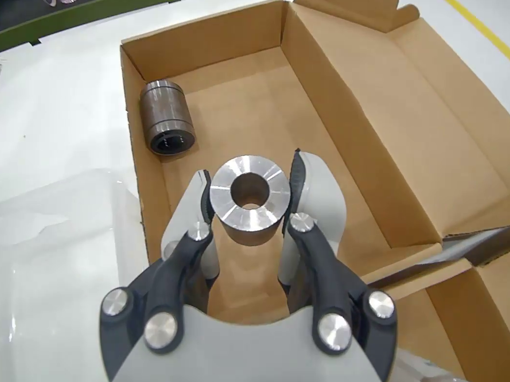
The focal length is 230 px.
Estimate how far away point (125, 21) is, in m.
0.391
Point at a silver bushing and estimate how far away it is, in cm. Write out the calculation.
Location: (247, 227)
Edge pixels: (219, 218), (287, 177)
Size in the image = sqrt((287 - 219)^2 + (218 - 177)^2) = 79 px
Physical size ≈ 3.6 cm
Distance from the camera = focal length * physical size / size in the image = 230 * 3.6 / 79 = 10.5 cm
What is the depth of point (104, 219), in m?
0.245
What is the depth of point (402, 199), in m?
0.195
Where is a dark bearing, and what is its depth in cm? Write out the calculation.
Location: (167, 118)
Edge pixels: (156, 80), (174, 155)
Size in the image = sqrt((174 - 156)^2 + (155 - 80)^2) = 77 px
Physical size ≈ 8.4 cm
Distance from the camera = focal length * physical size / size in the image = 230 * 8.4 / 77 = 25.1 cm
